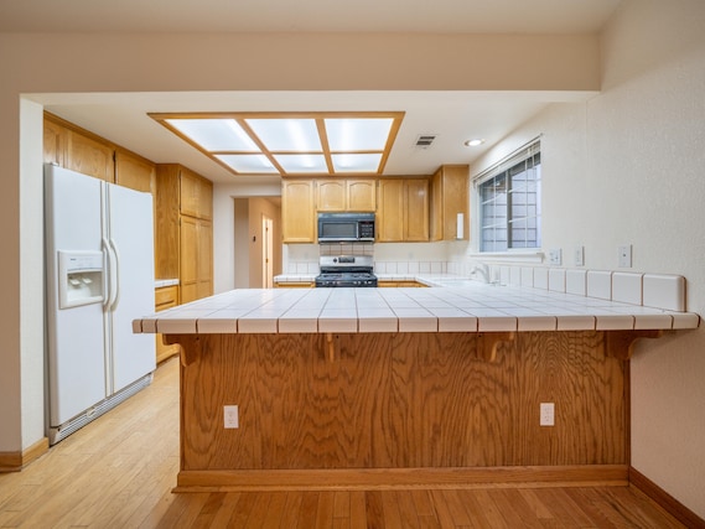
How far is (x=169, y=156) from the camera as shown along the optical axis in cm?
378

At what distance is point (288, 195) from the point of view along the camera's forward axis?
4486 mm

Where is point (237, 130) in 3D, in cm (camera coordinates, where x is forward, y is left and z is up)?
(286, 86, 101)

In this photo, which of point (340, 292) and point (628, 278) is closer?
point (628, 278)

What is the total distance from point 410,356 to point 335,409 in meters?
0.44

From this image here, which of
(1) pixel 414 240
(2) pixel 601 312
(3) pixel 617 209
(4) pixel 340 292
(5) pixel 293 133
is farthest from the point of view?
(1) pixel 414 240

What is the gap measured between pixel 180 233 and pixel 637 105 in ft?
13.2

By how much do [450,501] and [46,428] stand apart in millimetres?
2259

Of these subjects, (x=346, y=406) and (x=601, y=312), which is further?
(x=346, y=406)

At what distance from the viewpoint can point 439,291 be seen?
2237 mm

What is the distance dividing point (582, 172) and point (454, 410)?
1.44 meters

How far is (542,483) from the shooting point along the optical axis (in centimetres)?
175

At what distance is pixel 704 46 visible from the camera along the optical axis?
1307mm

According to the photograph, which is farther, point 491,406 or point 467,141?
point 467,141

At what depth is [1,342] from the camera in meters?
2.01

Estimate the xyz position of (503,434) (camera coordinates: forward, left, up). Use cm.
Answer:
(179, -74, -82)

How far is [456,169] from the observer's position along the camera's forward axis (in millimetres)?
3950

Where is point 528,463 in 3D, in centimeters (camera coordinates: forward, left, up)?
(178, -86, -97)

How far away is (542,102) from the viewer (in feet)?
7.01

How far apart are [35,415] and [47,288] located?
700 mm

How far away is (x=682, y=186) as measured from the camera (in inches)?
55.5

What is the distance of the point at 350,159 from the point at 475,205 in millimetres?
1353

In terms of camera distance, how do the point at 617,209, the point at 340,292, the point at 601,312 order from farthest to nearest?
the point at 340,292, the point at 617,209, the point at 601,312
